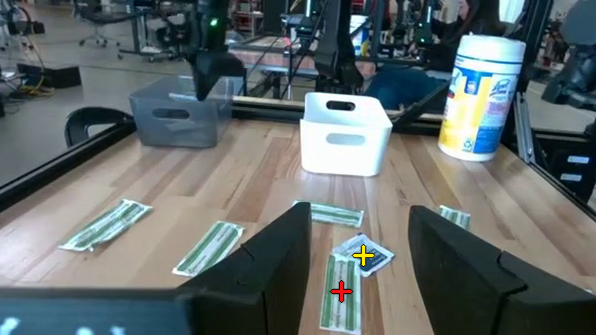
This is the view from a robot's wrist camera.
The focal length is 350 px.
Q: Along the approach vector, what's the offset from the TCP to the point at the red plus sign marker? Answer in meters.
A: Roughly 0.165 meters ahead of the tips.
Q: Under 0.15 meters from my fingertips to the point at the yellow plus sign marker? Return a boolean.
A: false
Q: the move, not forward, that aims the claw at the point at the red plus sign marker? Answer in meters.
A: 0.006 meters left and 0.165 meters down in the end effector's frame.
